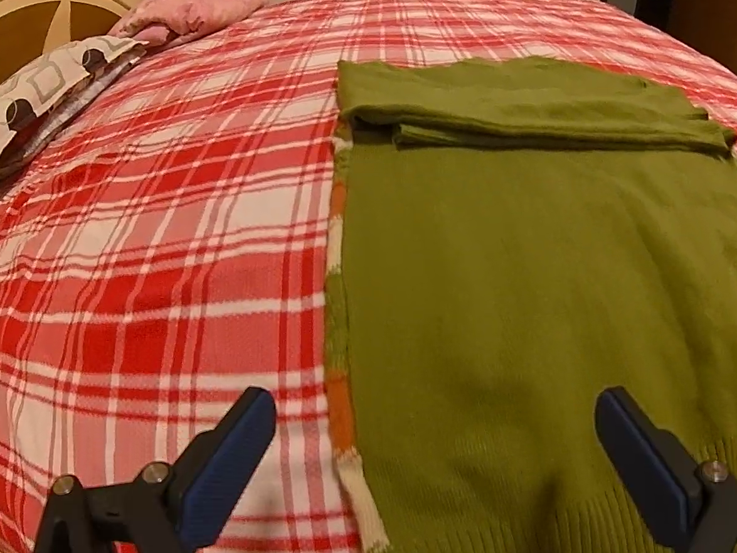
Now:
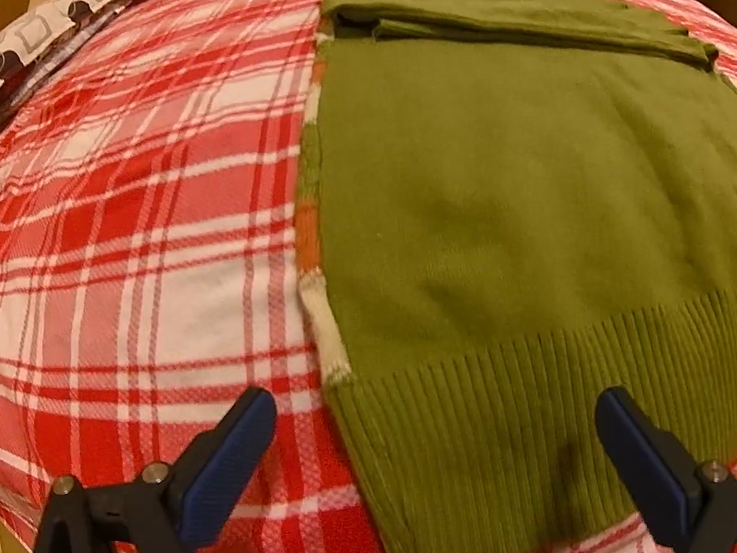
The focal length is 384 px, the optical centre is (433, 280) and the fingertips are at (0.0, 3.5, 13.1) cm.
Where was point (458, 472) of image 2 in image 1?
out of view
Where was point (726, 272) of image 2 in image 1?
[735, 417]
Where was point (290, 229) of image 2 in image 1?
[322, 396]
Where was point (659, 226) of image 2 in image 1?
[675, 379]
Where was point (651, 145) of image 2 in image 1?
[675, 286]
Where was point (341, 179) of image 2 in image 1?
[369, 342]
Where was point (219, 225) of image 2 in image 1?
[248, 381]
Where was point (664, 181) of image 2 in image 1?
[684, 326]
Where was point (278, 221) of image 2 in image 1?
[308, 385]
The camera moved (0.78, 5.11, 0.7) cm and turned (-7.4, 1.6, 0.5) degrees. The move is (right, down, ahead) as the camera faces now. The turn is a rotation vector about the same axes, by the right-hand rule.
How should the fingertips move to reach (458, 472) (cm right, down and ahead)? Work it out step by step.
In image 1: out of view, so can't triangulate
Depth by eye ≈ 11.2 cm
Right of the camera ≈ 0.8 cm
Down from the camera ≈ 6.1 cm
Offset = (right, down, depth) - fingertips = (0.8, 6.1, 11.2) - (0.0, 3.5, 13.1) = (0.8, 2.6, -1.9) cm
Would the fingertips close on that exact spot? no
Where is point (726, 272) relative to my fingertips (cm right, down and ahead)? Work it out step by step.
In image 1: (735, 417)
Lens distortion: too large to triangulate
Depth by eye ≈ 14.5 cm
Right of the camera ≈ 14.1 cm
Down from the camera ≈ -0.4 cm
Offset = (right, down, depth) - fingertips = (14.1, -0.4, 14.5) - (0.0, 3.5, 13.1) = (14.1, -3.9, 1.4) cm
Would the fingertips close on that exact spot? no
